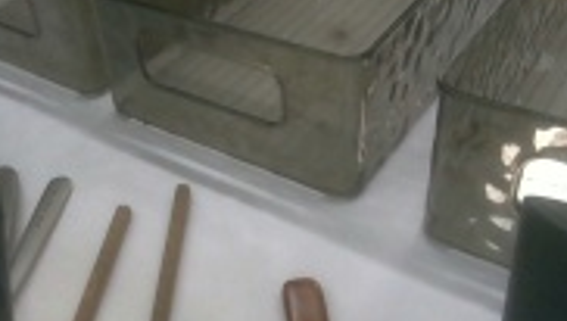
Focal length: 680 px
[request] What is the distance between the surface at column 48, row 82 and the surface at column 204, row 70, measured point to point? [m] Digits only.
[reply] 0.137
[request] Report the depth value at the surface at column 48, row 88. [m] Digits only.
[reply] 0.397
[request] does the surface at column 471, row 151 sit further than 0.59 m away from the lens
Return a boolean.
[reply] false
